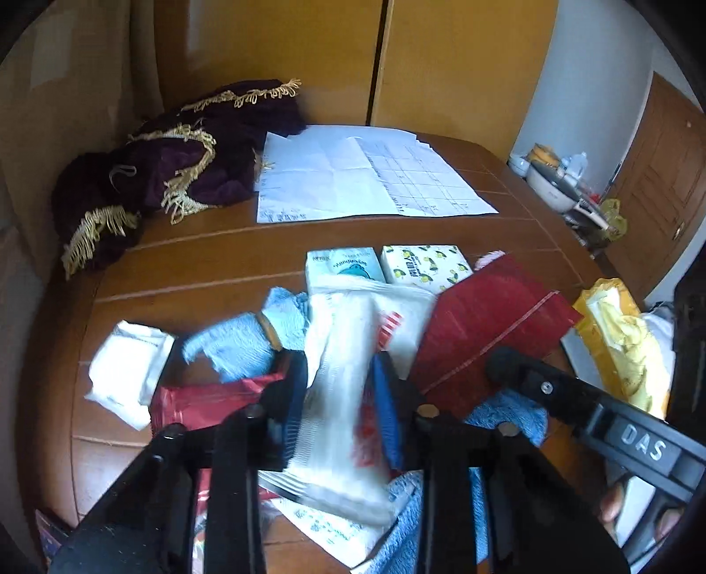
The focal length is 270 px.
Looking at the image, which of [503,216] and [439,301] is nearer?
[439,301]

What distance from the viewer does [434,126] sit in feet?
1.63

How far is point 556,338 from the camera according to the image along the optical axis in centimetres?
13.0

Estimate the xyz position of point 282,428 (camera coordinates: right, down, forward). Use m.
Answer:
(-0.017, 0.042, 0.074)

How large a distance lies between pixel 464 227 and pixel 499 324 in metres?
0.18

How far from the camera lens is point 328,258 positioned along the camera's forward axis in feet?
0.68

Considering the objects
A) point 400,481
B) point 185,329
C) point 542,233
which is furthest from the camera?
point 542,233

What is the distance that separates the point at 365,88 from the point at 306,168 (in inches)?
10.25

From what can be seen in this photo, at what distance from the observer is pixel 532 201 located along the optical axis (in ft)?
1.26

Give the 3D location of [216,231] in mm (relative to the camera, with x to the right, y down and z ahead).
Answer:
(-121, -58, 246)

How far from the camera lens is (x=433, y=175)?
0.36 metres

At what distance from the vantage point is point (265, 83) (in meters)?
0.33

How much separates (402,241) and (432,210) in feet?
0.26

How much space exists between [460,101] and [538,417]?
23.99 inches

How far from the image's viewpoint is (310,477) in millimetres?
96

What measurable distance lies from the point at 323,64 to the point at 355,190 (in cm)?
29.6

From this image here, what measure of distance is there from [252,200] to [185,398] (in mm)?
221

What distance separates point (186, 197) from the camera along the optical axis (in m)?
0.25

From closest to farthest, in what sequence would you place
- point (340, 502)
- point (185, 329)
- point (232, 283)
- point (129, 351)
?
point (340, 502)
point (129, 351)
point (185, 329)
point (232, 283)

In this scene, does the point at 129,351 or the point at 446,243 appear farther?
the point at 446,243

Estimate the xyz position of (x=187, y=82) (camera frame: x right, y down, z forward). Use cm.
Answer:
(-26.8, -36.6, 31.8)

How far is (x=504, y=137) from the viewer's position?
0.54m

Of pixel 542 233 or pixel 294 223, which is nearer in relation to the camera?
pixel 294 223
